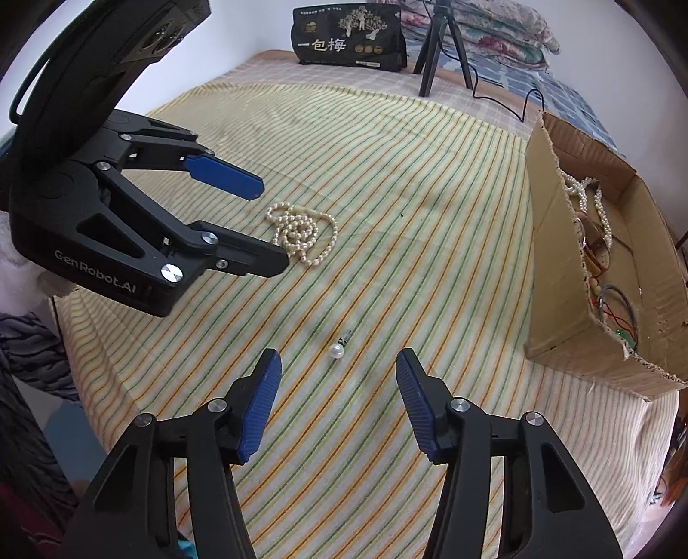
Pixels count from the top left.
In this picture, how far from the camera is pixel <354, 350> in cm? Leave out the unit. 14.2
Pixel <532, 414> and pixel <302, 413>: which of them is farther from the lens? pixel <302, 413>
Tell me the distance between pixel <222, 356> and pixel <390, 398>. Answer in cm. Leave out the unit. 9.9
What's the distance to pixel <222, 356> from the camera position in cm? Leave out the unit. 14.3
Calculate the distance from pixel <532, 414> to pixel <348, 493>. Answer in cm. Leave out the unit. 9.6
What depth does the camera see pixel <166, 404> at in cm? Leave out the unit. 12.8
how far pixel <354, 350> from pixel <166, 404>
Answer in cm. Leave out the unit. 12.4
